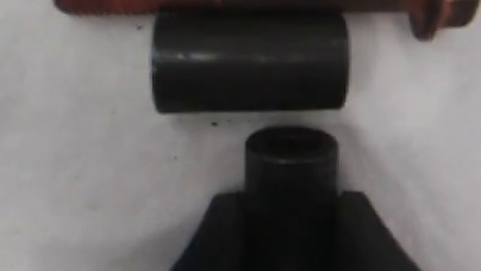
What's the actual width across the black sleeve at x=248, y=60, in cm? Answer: 1.8 cm
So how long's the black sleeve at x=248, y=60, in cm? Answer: 3.5 cm
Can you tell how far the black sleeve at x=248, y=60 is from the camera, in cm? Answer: 10.2 cm
